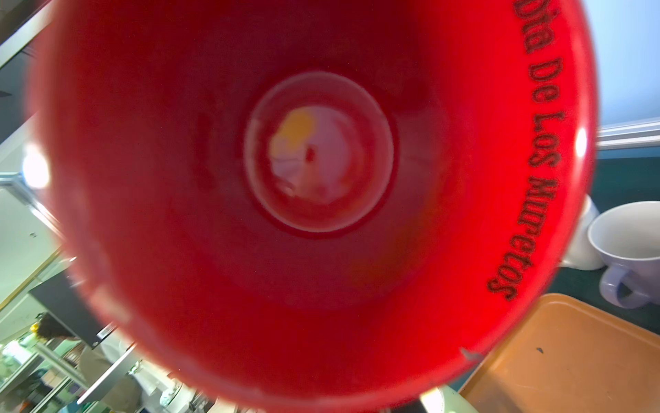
At what distance from the camera does pixel [485, 363] appear? -> 0.358 meters
At what distance from the camera does pixel [565, 348] appear? -> 0.311 meters
At what distance from the camera does pixel [369, 336] appear? -> 0.067 meters
At what distance from the camera does pixel [527, 385] appear? -> 0.311 meters
At what distance from the camera does pixel [85, 282] appear? -> 0.049 meters
At what distance from the camera does pixel [476, 400] appear? -> 0.340 meters
please estimate depth for pixel [106, 389] -> 0.780 meters
